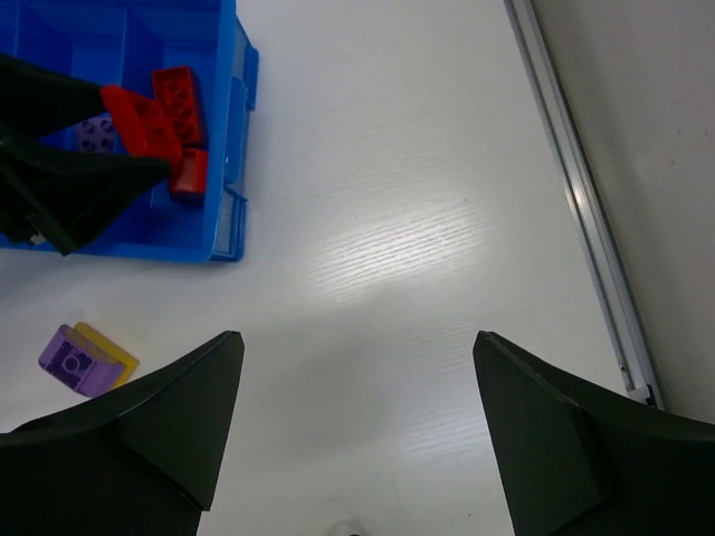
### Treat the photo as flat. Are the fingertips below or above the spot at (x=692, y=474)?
above

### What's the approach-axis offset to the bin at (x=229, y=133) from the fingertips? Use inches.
roughly 7.9 in

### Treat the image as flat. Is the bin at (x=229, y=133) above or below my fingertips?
above

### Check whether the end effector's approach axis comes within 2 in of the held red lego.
no

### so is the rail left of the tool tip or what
no

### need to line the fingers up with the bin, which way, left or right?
left

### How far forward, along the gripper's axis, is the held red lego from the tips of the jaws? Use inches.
roughly 7.7 in

